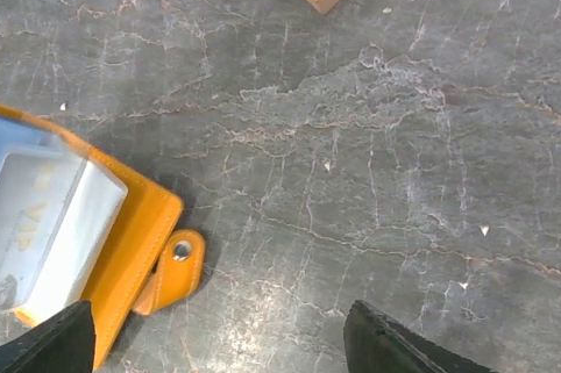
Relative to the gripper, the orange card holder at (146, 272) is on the left.
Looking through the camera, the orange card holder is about 9.7 inches away.
